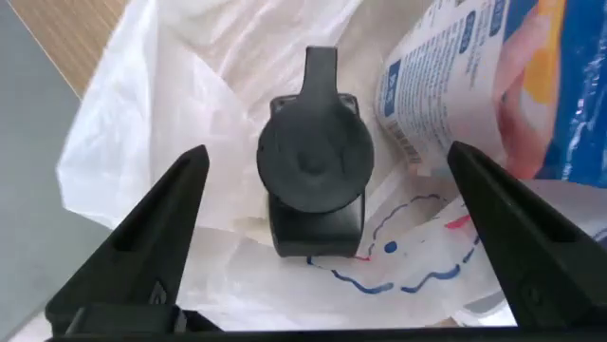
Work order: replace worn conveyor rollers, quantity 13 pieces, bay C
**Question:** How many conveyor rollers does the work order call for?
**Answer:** The work order calls for 13 pieces.

**Question:** Can you tell if pixel (x=294, y=65) is closer to the camera than pixel (x=162, y=104)? Yes or no?
**Answer:** no

**Question:** how far away is the bag at (x=171, y=113) from the camera in this shot
(Unit: millimetres)
**Answer:** I'd say 150 millimetres.

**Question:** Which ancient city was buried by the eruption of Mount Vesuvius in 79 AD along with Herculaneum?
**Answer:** Pompeii was buried by that eruption.

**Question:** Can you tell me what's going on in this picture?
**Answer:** A black object with a round top and a tab rests on crumpled white plastic between two dark gripper fingers, beside a colourful printed package.

**Question:** How much distance separates the camera from pixel (x=234, y=49), in millimetres?
**Answer:** I'd estimate 185 millimetres.

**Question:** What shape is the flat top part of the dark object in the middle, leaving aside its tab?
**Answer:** Round, like a disc

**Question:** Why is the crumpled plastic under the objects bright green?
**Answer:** It isn't green; it's mostly white.

